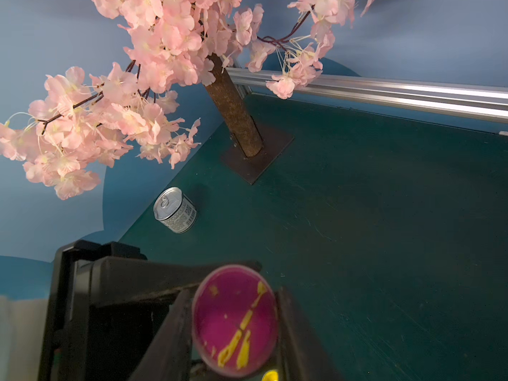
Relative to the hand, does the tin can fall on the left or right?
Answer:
left
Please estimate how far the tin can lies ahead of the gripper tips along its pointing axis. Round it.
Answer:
35 cm
